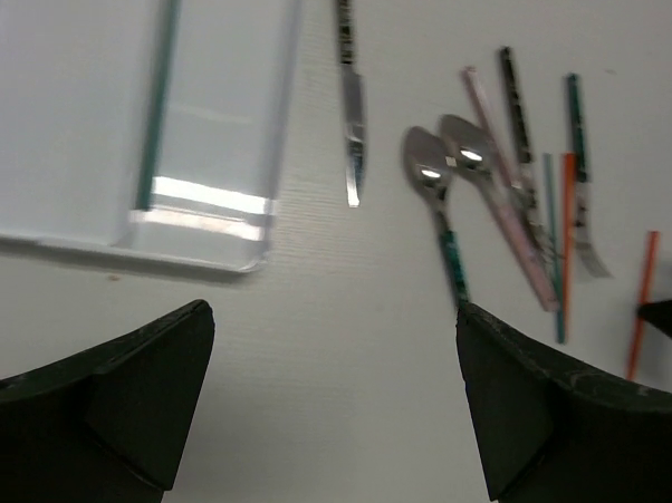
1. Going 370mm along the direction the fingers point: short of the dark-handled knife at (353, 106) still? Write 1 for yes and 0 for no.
0
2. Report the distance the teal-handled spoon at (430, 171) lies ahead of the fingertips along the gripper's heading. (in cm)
21.8cm
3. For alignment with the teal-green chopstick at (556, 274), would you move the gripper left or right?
Right
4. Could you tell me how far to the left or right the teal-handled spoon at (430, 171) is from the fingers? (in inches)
2.9in right
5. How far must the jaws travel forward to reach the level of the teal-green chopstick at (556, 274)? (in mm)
181mm
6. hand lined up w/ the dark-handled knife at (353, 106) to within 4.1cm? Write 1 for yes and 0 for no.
0
